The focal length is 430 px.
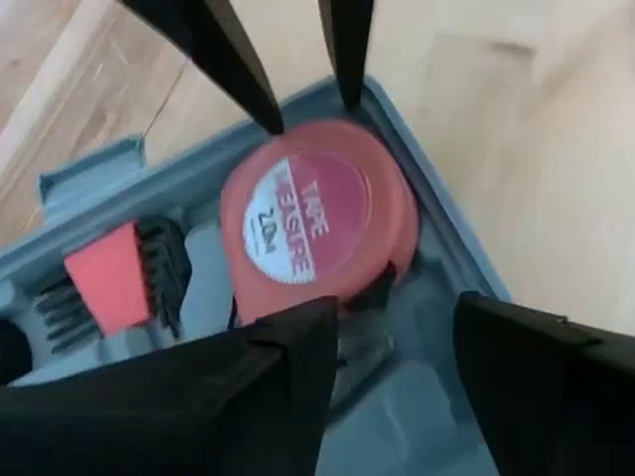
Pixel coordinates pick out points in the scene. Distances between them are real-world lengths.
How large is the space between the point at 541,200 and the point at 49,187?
177 millimetres

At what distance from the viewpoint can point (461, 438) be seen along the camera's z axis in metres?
0.12

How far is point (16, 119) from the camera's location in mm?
221

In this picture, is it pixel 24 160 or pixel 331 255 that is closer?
pixel 331 255

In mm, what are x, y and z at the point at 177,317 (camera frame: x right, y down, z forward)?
(-46, 27, 147)

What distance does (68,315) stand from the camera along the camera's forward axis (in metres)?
0.16

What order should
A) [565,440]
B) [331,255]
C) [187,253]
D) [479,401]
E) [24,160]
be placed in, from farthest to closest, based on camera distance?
[24,160], [187,253], [331,255], [479,401], [565,440]

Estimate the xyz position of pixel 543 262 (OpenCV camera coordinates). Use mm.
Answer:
(73, 8, 132)

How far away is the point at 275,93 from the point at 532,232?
0.12 metres

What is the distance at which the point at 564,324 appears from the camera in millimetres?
70

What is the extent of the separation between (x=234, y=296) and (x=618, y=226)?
12.6 centimetres

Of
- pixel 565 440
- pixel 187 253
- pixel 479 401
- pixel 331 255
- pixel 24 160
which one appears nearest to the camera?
pixel 565 440

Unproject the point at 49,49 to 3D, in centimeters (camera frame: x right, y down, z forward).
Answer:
(-13.8, -9.8, 23.3)

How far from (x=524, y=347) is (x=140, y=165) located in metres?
0.15

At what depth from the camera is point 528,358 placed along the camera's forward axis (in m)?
0.07

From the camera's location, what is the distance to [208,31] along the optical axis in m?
0.10

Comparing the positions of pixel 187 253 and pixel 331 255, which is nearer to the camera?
pixel 331 255

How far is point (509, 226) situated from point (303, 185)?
70mm

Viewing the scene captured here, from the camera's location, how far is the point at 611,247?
0.418 feet

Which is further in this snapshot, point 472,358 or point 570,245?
point 570,245

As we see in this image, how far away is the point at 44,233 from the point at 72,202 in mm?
14

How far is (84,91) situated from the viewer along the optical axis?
8.47 inches

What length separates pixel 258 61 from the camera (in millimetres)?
120
